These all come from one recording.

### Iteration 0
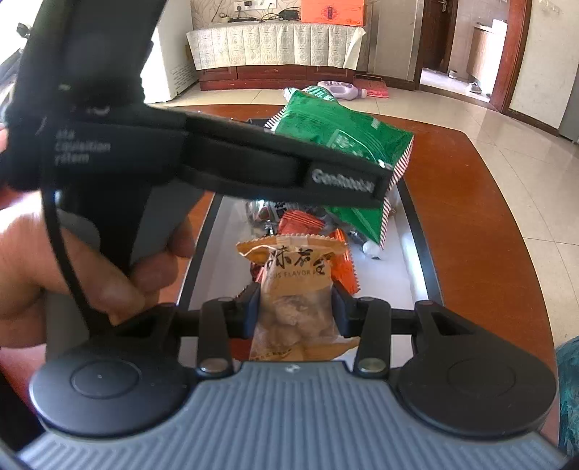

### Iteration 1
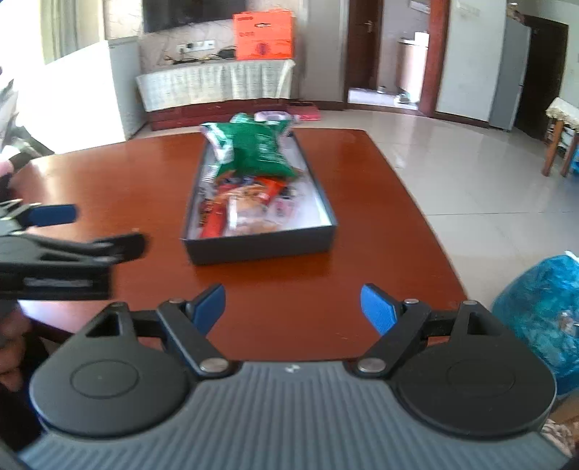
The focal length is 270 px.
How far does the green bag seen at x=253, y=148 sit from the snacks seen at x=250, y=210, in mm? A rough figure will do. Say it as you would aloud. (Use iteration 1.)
eighty-eight millimetres

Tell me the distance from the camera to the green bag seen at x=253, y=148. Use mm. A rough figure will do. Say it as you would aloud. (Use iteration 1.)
three hundred forty-eight millimetres

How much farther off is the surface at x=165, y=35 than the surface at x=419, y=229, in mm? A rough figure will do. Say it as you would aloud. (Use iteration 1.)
one thousand four hundred thirty-four millimetres

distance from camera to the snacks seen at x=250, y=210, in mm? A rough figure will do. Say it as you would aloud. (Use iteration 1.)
three hundred twenty-two millimetres

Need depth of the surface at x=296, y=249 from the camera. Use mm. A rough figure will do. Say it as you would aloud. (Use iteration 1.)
three hundred thirteen millimetres

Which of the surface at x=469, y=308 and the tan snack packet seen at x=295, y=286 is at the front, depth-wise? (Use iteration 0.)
the tan snack packet seen at x=295, y=286

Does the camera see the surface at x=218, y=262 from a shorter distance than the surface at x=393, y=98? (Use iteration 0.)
yes

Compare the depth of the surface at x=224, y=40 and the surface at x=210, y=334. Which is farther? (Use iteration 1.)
the surface at x=224, y=40

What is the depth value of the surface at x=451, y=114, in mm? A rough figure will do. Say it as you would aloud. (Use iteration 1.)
two thousand four hundred sixty-two millimetres

